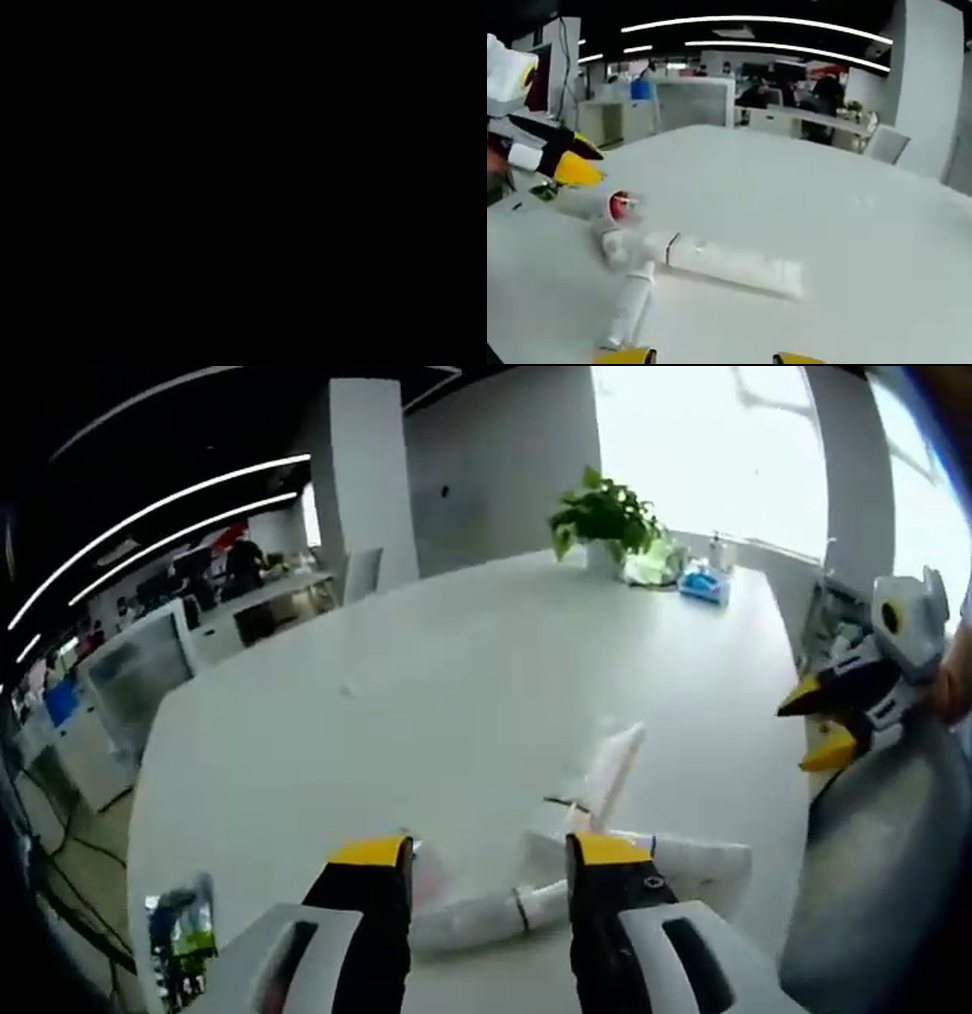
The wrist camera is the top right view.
the white table at (893, 282) distance from lens - 28.6cm
the small red-capped jar at (620, 204) distance from lens - 36.4cm
the spot at (621, 347) distance from lens - 15.4cm
the spot at (921, 115) distance from lens - 220.0cm
